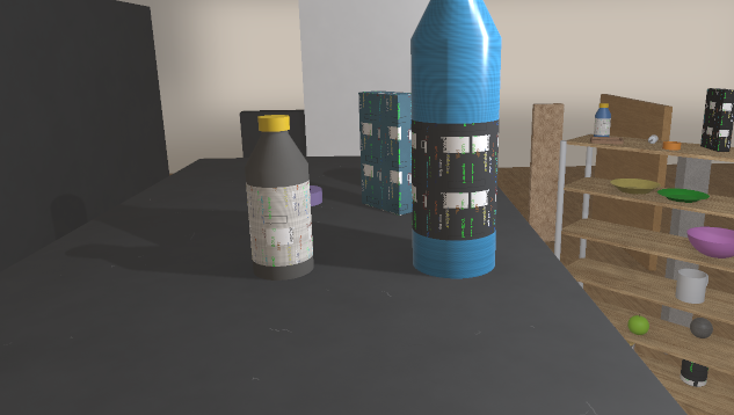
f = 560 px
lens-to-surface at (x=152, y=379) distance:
40.6 centimetres
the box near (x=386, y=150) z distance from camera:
77.2 centimetres
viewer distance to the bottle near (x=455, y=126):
51.7 centimetres
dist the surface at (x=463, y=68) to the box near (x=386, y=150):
28.0 centimetres
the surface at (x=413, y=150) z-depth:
55.7 centimetres
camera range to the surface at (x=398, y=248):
64.8 centimetres
